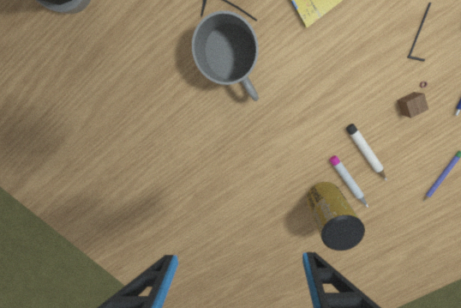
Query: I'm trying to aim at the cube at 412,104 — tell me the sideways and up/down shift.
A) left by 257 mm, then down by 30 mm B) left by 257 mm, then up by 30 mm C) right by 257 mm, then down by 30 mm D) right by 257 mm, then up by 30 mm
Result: D
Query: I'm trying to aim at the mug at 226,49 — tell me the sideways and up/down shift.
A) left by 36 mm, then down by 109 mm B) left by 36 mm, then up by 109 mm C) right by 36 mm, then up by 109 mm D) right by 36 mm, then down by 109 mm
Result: B
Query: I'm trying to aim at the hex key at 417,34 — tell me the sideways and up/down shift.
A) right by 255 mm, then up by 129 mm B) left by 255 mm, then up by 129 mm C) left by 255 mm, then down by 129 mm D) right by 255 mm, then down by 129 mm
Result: A
